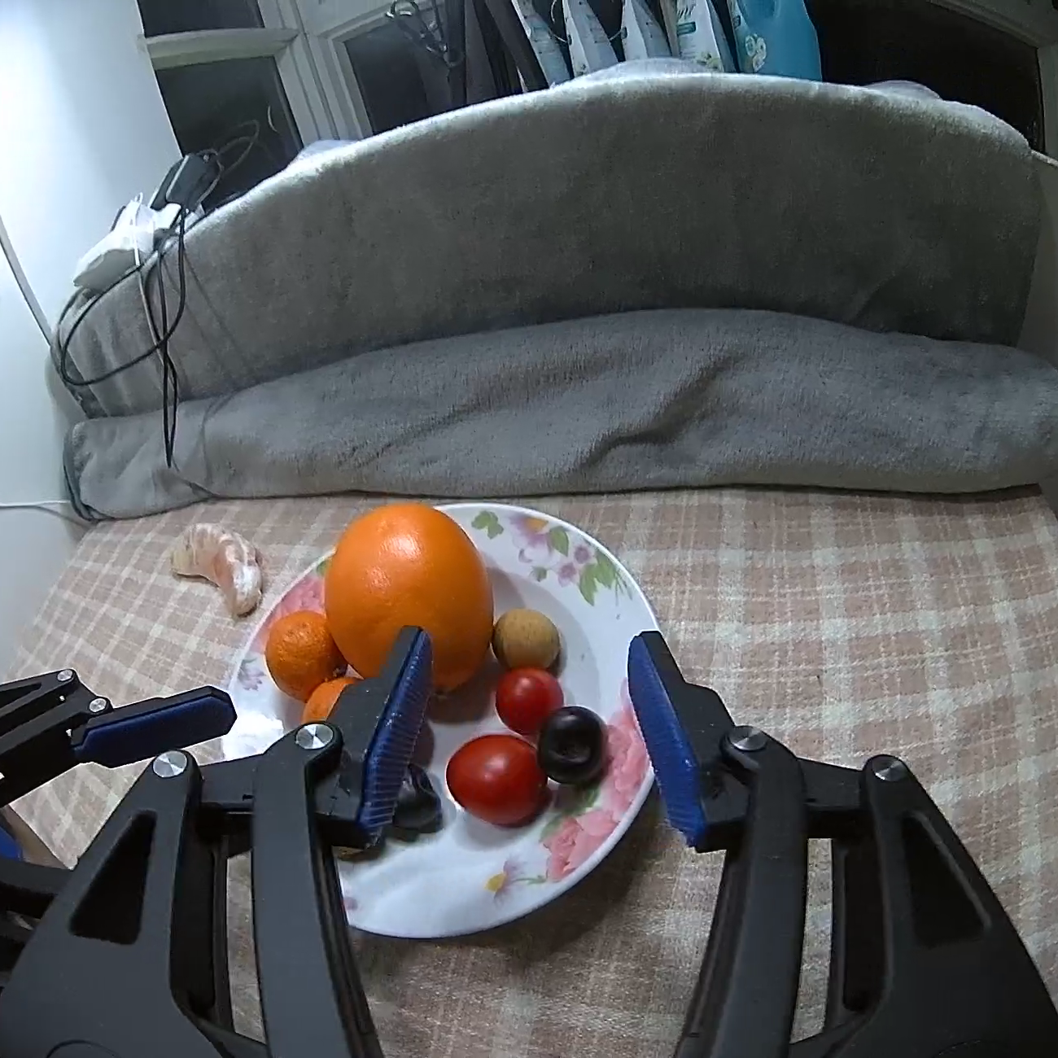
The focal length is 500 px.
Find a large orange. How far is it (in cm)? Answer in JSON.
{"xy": [402, 563], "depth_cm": 16.7}
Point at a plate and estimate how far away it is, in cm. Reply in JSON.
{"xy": [470, 876], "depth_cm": 12.7}
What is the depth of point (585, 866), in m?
0.113
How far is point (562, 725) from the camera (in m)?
0.141
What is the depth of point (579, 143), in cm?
18.6
